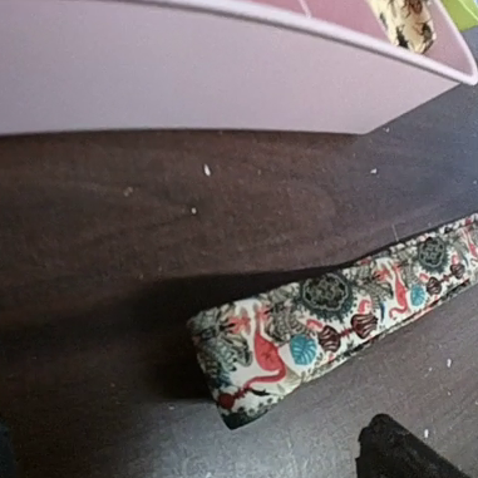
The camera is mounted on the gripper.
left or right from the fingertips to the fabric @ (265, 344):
right
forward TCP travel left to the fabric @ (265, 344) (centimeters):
4.6
